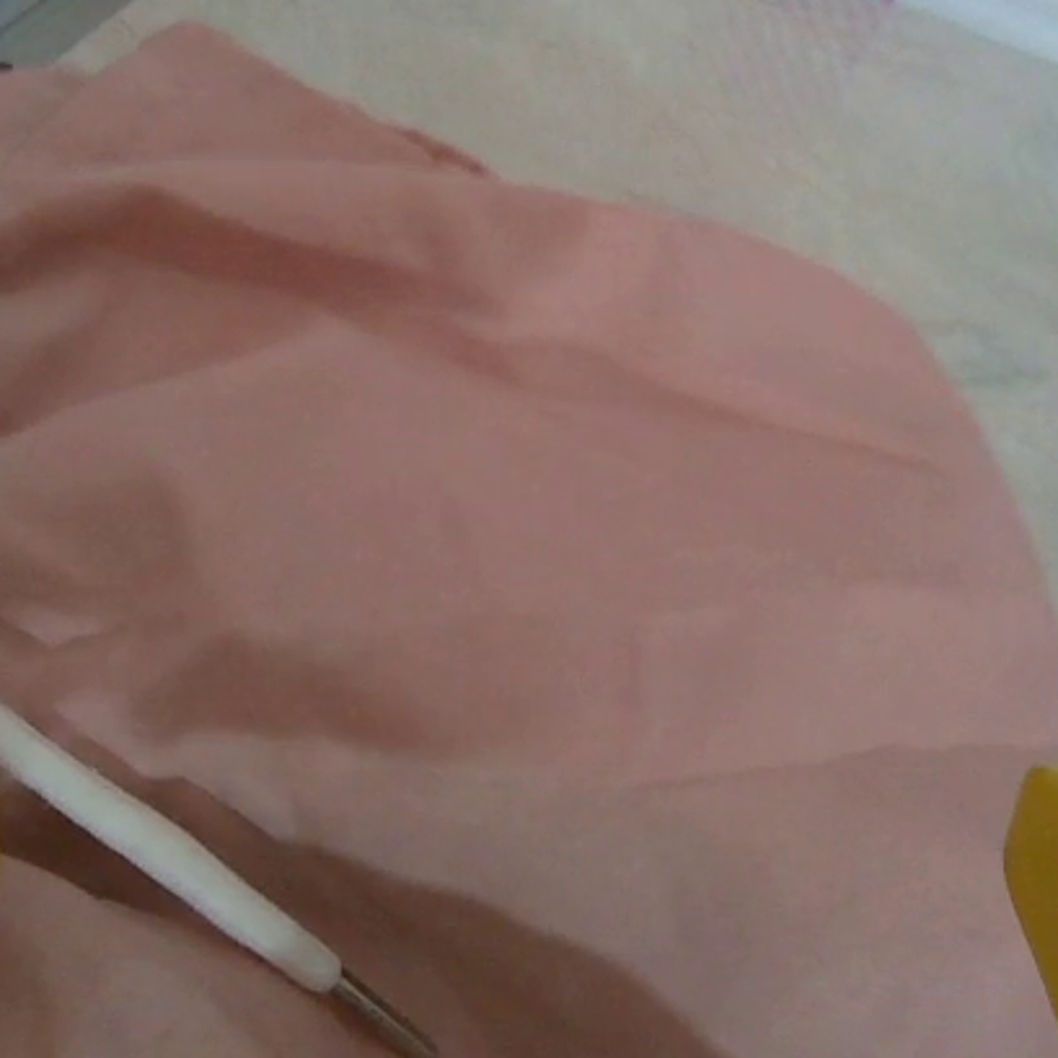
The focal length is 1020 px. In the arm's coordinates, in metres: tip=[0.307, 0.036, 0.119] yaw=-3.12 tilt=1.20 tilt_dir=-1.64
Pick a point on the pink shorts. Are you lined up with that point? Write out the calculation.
Pink shorts: at (534, 490)
Going straight down, the gripper lands at: (379, 1011)
Offset right in the image ≈ 0.022 m
Offset up in the image ≈ 0.092 m
Image right, in the arm's axes = (cos(yaw), sin(yaw)) = (cos(-3.12), sin(-3.12)) = (-1.000, -0.022)
Image up, in the arm's axes = (-sin(yaw), cos(yaw)) = (0.022, -1.000)
Move = offset right · image right + offset up · image up = 0.022 · (-1.000, -0.022) + 0.092 · (0.022, -1.000) = (-0.020, -0.092) m
Target = tip + move = (0.307, 0.036) + (-0.020, -0.092) = (0.287, -0.056) m
Distance to move = √((-0.020)² + (-0.092)²) = 0.094 m
Lined up (within 0.02 m)? 0.094 ≥ 0.02, so no
